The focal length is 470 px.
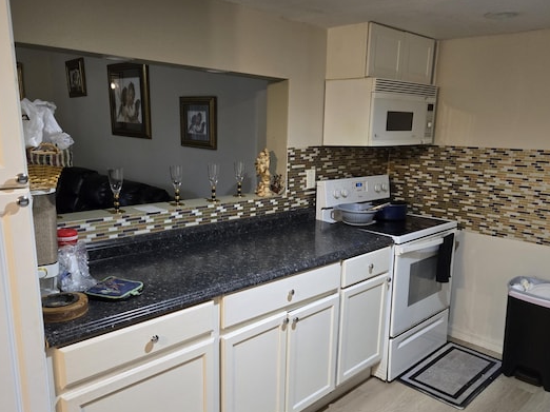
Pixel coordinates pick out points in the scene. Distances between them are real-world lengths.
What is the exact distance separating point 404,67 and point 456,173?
80 cm

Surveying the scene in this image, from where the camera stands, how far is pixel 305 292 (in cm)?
215

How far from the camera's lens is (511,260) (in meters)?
3.01

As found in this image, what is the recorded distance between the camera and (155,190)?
3.85 meters

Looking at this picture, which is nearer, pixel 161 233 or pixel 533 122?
pixel 161 233

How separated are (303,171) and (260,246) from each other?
0.72 meters

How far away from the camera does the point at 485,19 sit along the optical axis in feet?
8.37

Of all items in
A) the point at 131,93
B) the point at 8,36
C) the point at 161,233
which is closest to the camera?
the point at 8,36

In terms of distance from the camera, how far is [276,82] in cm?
281

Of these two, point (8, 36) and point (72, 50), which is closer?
point (8, 36)

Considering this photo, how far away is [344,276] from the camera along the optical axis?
234 centimetres

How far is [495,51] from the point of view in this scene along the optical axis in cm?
295

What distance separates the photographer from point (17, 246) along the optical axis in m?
1.25

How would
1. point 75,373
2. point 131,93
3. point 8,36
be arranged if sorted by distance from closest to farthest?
point 8,36, point 75,373, point 131,93

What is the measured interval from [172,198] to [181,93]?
854 mm

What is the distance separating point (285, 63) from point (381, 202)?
4.19 feet

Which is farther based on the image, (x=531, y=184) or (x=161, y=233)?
(x=531, y=184)

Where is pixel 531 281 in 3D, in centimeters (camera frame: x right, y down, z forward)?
(157, 47, 286)

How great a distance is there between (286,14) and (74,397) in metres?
2.05

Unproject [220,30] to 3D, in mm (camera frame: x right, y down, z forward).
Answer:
(-265, -860, 2363)

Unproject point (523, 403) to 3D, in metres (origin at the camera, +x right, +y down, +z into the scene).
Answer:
(1.38, 1.10, 2.58)

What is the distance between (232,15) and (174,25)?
34 centimetres

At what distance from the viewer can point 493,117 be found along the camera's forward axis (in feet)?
9.84
